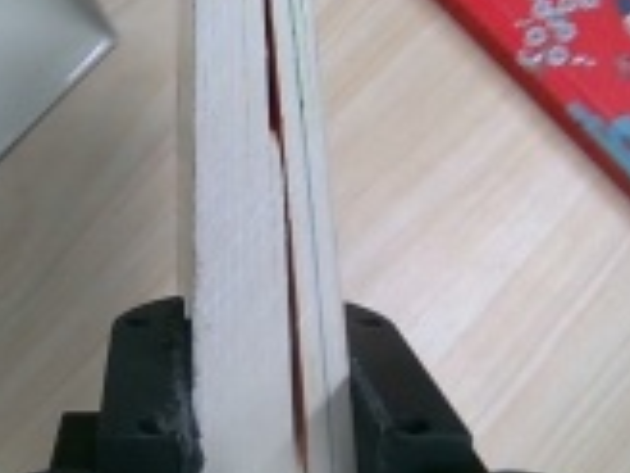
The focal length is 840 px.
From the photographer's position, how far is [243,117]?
10.1cm

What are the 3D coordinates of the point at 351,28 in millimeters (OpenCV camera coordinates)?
(11, -72, 305)

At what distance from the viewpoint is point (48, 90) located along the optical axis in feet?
0.87

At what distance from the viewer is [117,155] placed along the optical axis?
0.27 meters

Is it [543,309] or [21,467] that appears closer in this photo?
[21,467]

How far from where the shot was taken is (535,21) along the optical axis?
0.32 metres

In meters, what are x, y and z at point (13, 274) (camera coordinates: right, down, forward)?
(-0.094, 0.012, 0.249)

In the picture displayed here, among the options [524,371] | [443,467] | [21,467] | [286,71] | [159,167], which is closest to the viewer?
[443,467]

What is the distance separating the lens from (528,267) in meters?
0.30

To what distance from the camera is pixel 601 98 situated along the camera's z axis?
12.42 inches

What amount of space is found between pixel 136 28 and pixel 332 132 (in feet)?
0.24

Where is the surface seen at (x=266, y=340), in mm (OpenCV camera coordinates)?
(-5, 11, 87)

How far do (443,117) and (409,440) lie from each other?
0.787 ft

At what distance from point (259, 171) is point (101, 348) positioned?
6.77 inches

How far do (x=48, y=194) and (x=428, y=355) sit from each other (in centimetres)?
13.5

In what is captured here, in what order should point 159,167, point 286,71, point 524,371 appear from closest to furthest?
point 286,71, point 159,167, point 524,371

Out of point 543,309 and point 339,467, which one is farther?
point 543,309

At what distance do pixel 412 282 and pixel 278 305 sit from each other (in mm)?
203

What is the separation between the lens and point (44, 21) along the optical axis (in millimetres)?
270

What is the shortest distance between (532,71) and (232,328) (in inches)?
9.71

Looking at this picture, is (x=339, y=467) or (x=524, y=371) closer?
(x=339, y=467)

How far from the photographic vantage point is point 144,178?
0.27 metres

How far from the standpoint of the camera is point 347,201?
0.948 feet
